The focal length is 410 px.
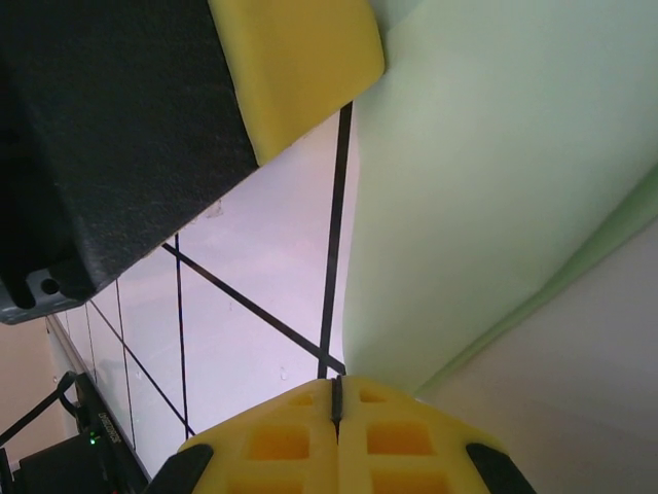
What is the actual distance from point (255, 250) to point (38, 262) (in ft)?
0.235

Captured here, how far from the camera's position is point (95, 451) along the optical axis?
34.2 centimetres

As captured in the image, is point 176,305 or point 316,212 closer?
point 316,212

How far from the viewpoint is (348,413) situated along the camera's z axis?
0.072 meters

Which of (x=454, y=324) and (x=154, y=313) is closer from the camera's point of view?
(x=454, y=324)

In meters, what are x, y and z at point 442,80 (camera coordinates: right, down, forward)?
(0.022, -0.033, 0.078)

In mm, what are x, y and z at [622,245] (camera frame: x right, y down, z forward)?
(45, -1, 62)

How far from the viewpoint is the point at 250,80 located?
61mm

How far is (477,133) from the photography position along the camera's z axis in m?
0.075

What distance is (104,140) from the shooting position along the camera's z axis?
0.061 meters

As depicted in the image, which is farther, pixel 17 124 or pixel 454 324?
pixel 454 324

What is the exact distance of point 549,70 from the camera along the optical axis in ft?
0.213

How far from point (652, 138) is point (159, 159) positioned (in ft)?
0.238

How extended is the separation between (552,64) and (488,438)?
0.061 metres

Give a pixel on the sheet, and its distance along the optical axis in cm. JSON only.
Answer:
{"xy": [494, 185], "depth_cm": 7.5}

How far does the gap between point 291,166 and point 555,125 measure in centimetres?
7.0

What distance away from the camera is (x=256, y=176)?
130mm

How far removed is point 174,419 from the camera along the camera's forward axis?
235 millimetres
